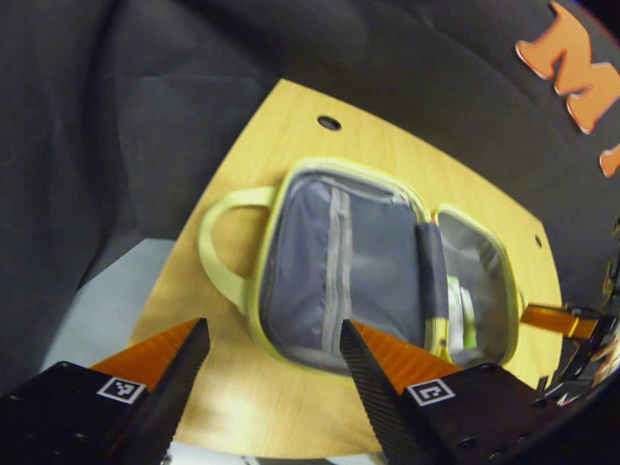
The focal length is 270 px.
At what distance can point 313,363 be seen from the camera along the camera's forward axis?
22.7 cm

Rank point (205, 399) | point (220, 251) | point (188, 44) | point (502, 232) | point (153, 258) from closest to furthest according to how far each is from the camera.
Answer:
point (205, 399)
point (220, 251)
point (188, 44)
point (502, 232)
point (153, 258)

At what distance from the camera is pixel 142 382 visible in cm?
6.7

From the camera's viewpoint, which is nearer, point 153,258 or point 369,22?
point 369,22

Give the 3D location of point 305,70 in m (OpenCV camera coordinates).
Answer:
(0.003, -0.429, 0.517)

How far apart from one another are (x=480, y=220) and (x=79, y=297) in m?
1.431

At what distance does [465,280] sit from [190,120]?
2.481 ft

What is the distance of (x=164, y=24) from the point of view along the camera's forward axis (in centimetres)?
32.7

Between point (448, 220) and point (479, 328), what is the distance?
0.236 m

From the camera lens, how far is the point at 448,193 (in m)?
0.587

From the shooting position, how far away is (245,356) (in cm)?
23.3

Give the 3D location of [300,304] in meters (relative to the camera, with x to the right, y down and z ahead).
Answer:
(-0.008, 0.087, 0.271)

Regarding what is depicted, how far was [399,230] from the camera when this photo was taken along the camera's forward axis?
0.373 m

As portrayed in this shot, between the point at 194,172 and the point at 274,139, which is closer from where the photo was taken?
the point at 274,139

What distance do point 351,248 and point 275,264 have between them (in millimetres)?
107

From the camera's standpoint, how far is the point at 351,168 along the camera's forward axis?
373 mm

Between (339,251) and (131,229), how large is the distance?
0.876 metres

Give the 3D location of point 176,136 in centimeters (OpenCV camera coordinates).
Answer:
(-34.8, -28.7, 59.3)

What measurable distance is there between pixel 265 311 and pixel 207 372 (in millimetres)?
92

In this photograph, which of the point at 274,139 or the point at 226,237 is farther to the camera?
the point at 274,139

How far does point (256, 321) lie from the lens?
0.216m

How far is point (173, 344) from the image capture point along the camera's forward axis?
10.3 centimetres

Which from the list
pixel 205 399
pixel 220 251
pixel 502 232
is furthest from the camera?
pixel 502 232
